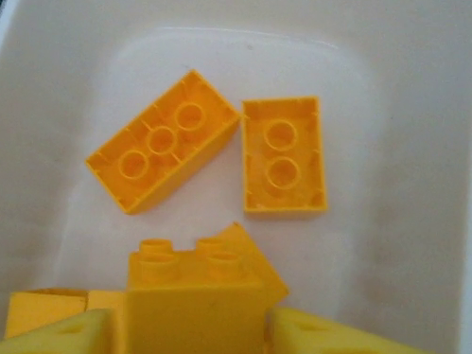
Left/right direction to push the white bin at column 378, row 26 to the upright orange-yellow brick at column 193, row 338: left.
toward the white bin at column 378, row 26, the camera-relative depth direction for the upright orange-yellow brick at column 193, row 338: farther
In image terms, the vertical direction the upright orange-yellow brick at column 193, row 338 must move to reach the white bin at column 378, row 26 is up.
